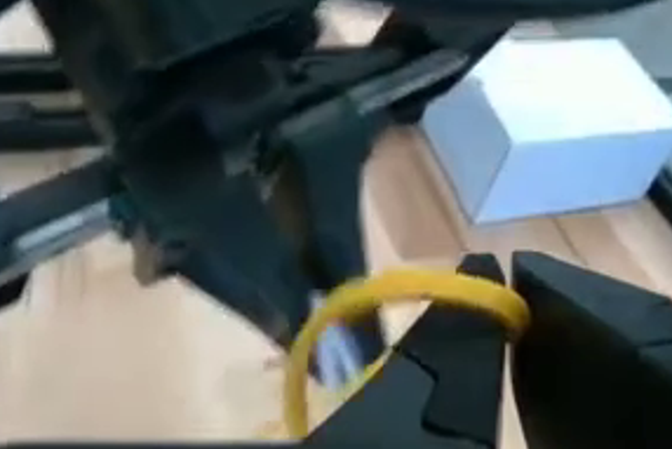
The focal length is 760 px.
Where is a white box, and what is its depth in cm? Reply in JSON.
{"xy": [558, 128], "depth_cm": 49.8}
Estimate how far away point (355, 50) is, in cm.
22.5
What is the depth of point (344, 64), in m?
0.22
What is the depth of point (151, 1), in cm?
16.0
